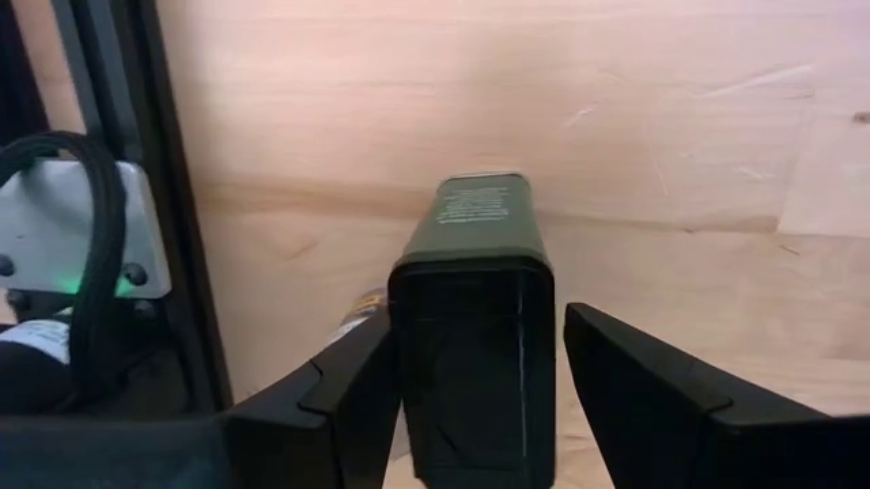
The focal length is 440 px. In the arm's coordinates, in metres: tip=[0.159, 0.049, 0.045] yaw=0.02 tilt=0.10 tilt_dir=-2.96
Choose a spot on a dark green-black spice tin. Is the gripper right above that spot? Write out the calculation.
Dark green-black spice tin: pixel (475, 232)
Spot straight below the gripper: (479, 325)
Gap right in the picture ≈ -0.001 m
Gap up in the picture ≈ 0.026 m
Picture right, in the arm's axes = (cos(yaw), sin(yaw)) = (cos(0.02), sin(0.02)) = (1.000, 0.020)
Picture up, in the arm's axes = (-sin(yaw), cos(yaw)) = (-0.020, 1.000)
Move = gap right × picture right + gap up × picture up = -0.001 × (1.000, 0.020) + 0.026 × (-0.020, 1.000) = (-0.002, 0.026) m
Target = tip + move = (0.159, 0.049) + (-0.002, 0.026) = (0.157, 0.075) m
Distance to move = √((-0.002)² + 0.026²) = 0.026 m
Lined up (within 0.02 m)? 0.026 ≥ 0.02, so no
